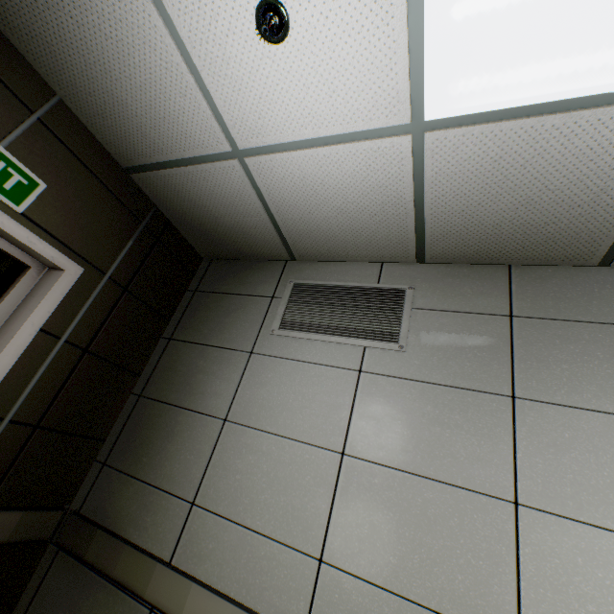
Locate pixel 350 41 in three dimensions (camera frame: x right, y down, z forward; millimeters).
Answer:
(171, -1038, 1201)

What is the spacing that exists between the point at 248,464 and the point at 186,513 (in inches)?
17.7

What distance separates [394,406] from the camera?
1.76 meters

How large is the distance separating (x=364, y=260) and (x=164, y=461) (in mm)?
1963

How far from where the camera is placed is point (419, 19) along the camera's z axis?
1103 millimetres

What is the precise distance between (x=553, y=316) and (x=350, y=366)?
119 centimetres

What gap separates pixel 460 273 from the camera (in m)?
2.07

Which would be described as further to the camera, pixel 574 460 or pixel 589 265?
pixel 589 265

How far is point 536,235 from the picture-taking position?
5.67 ft

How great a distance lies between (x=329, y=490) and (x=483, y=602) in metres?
0.75

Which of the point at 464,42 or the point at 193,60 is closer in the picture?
the point at 464,42

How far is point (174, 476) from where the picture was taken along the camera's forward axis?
1.94 metres

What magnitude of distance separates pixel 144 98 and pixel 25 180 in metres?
0.80

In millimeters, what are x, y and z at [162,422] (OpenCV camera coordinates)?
(-1024, 820, 2178)

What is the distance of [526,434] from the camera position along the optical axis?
1.50 meters

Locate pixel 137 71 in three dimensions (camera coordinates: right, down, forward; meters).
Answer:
(-0.85, -1.18, 1.54)

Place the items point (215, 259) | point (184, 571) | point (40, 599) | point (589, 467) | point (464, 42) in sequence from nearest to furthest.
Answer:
point (464, 42) < point (589, 467) < point (184, 571) < point (40, 599) < point (215, 259)

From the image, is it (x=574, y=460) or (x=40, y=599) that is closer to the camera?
(x=574, y=460)

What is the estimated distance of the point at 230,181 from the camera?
2012 mm

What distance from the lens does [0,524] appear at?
168 centimetres

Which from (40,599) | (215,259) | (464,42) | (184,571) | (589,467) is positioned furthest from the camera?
(215,259)

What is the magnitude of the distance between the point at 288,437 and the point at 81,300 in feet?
5.29

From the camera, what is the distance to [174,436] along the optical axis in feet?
6.86
